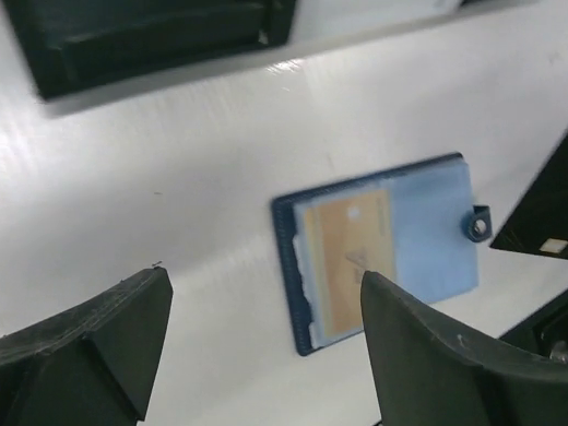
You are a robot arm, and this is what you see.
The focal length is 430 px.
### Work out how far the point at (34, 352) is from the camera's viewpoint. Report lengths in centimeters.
7.2

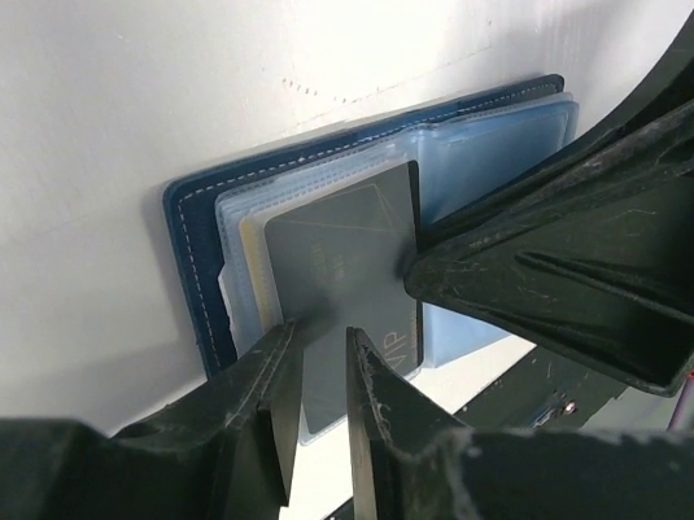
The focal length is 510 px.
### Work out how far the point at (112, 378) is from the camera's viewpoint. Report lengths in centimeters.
13.3

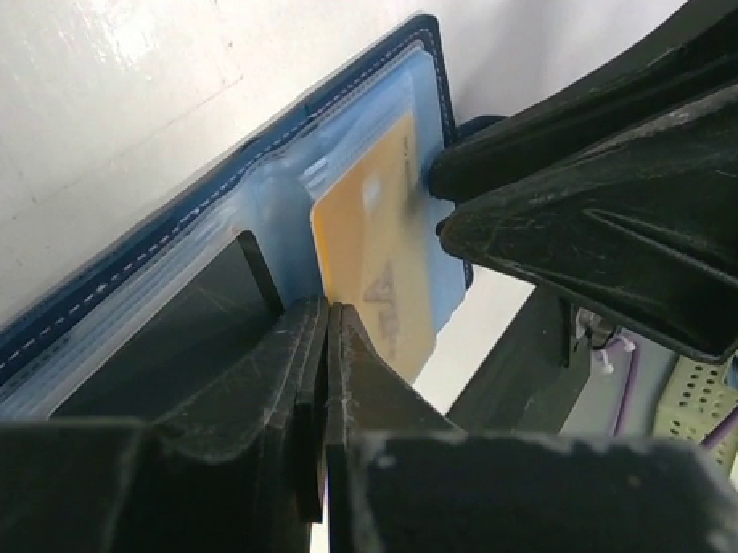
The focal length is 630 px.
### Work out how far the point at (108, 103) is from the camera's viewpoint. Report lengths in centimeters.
10.8

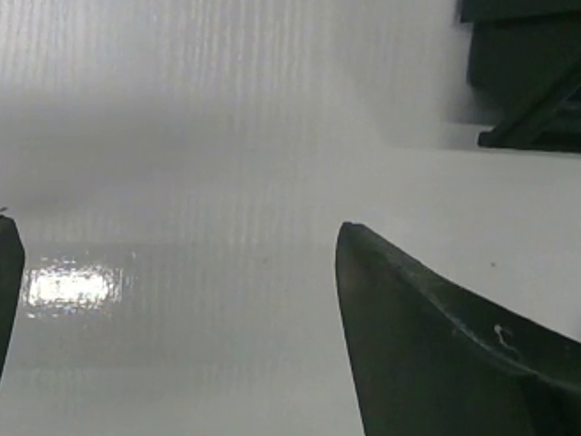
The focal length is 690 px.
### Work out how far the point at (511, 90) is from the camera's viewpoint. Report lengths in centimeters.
27.2

